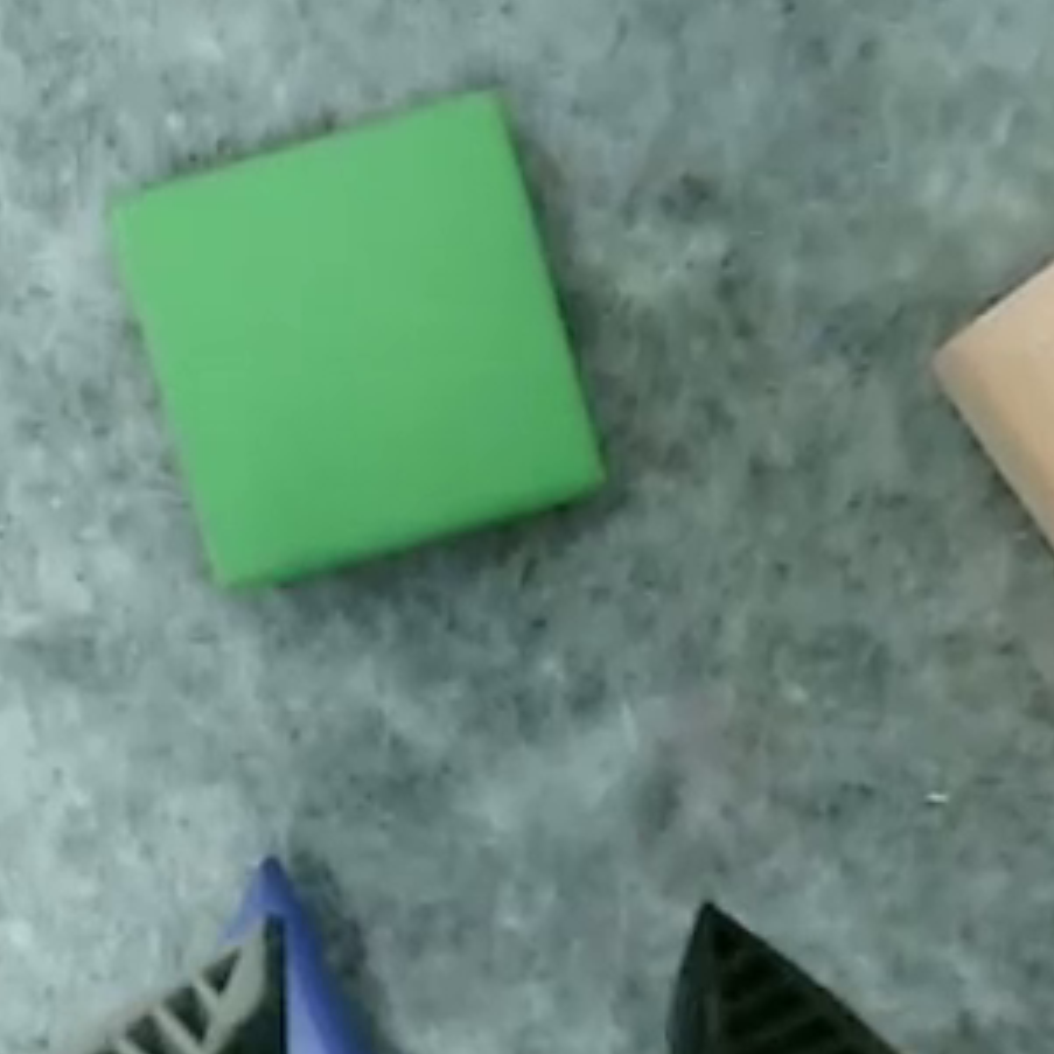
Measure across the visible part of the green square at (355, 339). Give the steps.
Physical size ≈ 3.5 cm
Opposite edges: (297, 145), (416, 544)
Size in pixels = √((416 − 297)² + (544 − 145)²) = 416 px
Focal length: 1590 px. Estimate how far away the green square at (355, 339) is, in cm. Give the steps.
Depth = focal length × physical size ÷ size in pixels = 1590 × 3.5 ÷ 416 = 13.4 cm
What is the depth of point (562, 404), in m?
0.138
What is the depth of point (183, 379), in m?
0.137
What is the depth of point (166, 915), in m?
0.160
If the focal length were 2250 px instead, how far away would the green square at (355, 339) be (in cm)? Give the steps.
Depth = focal length × physical size ÷ size in pixels = 2250 × 3.5 ÷ 416 = 18.9 cm
